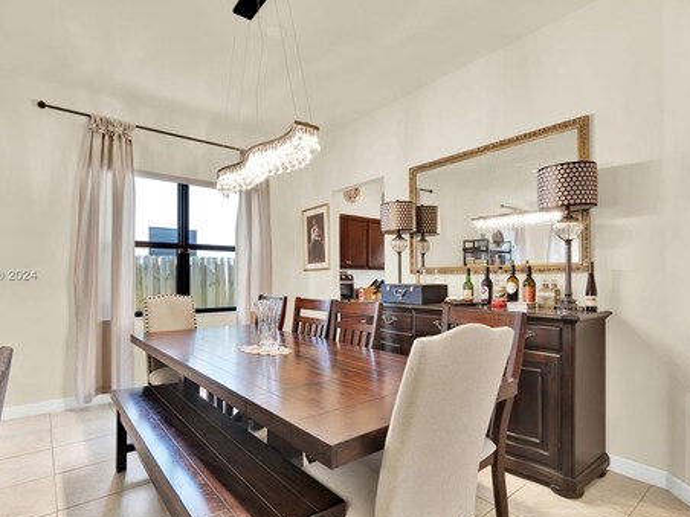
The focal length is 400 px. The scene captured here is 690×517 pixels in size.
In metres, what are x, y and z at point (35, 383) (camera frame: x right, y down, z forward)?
(-2.55, 1.03, 3.14)

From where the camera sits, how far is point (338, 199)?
4449 mm

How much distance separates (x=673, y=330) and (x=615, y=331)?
28cm

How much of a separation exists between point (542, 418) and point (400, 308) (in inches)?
42.6

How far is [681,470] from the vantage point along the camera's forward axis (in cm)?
203

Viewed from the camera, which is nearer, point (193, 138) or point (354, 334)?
point (354, 334)

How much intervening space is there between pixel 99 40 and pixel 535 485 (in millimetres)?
3953

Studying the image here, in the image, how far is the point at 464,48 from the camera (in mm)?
2954

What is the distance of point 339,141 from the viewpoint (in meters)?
4.41

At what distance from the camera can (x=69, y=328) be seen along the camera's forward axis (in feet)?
11.0

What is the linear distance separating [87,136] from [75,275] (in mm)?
1209

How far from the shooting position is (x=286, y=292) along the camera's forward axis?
4.80 m

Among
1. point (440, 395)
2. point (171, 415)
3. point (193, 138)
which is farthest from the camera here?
point (193, 138)

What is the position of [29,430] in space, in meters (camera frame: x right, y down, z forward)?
(-2.33, 1.27, 2.79)

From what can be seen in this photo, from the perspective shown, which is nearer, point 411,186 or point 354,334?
point 354,334

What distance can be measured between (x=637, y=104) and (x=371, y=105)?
7.12ft

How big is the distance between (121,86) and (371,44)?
218 cm

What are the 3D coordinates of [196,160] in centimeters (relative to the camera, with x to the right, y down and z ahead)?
(-155, -100, 412)

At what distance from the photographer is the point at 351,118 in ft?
13.7

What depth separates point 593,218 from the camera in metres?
2.44

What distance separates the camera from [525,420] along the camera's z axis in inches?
86.4

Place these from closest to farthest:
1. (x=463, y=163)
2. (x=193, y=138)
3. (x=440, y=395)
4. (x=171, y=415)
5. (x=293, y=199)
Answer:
(x=440, y=395) → (x=171, y=415) → (x=463, y=163) → (x=193, y=138) → (x=293, y=199)
